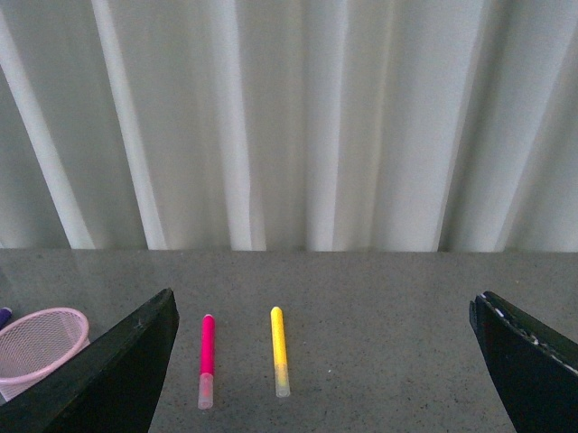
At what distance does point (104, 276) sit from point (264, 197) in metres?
0.295

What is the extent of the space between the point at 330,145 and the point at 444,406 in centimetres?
37.2

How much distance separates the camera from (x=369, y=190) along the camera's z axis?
63.0 centimetres

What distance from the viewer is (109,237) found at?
68.0 centimetres

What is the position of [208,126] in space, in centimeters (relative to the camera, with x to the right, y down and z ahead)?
(-13.2, -15.3, 58.3)

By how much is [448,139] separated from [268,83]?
0.282 meters

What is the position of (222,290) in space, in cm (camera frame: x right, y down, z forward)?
(-10.3, 10.7, 55.7)

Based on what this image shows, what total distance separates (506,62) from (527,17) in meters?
0.056

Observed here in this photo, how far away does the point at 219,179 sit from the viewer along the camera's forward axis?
24.51 inches

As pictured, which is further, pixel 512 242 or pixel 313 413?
pixel 512 242

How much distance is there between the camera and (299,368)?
427 mm

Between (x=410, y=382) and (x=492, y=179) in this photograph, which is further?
(x=492, y=179)

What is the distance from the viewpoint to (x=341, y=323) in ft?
1.611

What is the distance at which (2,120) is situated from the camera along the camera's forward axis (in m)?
0.567

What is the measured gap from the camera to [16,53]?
1.575 feet

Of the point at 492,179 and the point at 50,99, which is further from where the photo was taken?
the point at 492,179

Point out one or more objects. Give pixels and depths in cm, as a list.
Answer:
- pink pen (207,356): 42.9 cm
- cup (41,347): 38.6 cm

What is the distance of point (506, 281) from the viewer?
56.8cm
